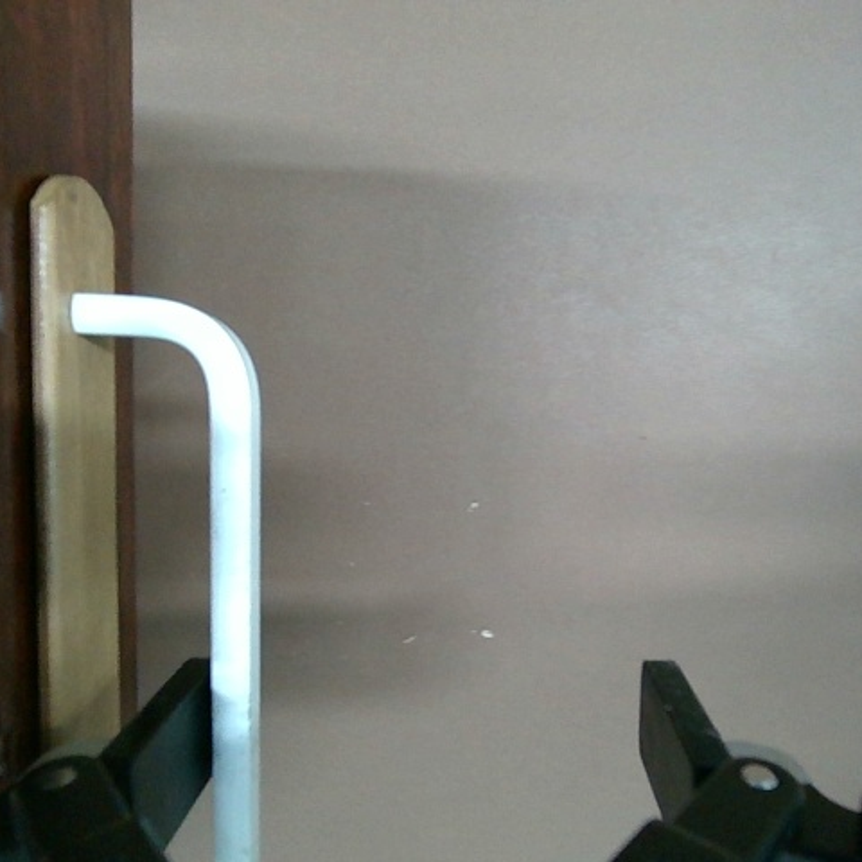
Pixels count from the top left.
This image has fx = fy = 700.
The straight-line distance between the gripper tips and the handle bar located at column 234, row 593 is 61mm.
